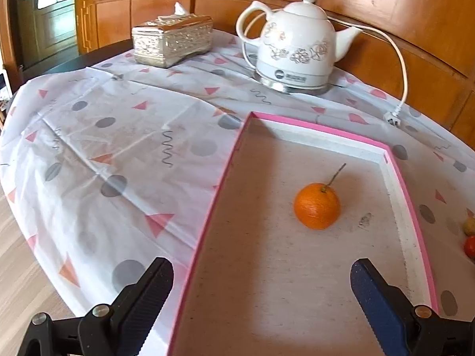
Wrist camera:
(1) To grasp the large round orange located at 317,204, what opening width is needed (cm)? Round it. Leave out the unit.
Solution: 4
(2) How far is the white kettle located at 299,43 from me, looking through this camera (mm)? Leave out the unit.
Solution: 348
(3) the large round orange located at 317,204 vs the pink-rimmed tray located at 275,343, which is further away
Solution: large round orange
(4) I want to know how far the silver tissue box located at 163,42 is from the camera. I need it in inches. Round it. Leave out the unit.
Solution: 16
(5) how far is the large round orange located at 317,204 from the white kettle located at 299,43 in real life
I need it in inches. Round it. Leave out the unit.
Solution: 12
